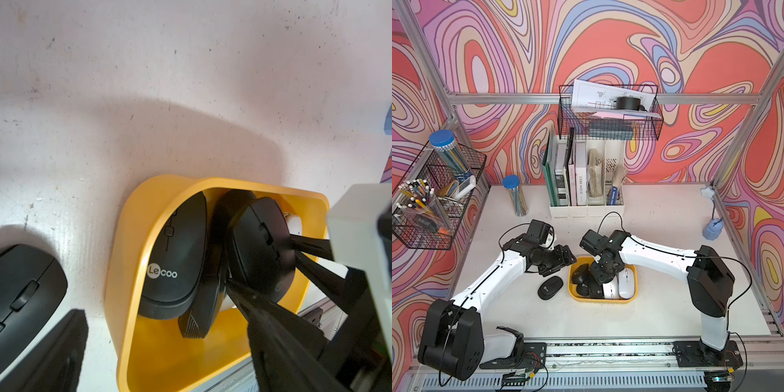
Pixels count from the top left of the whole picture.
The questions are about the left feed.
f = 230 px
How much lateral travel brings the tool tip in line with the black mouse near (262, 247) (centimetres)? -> 8.3 cm to the right
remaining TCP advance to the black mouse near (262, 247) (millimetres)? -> 93 mm
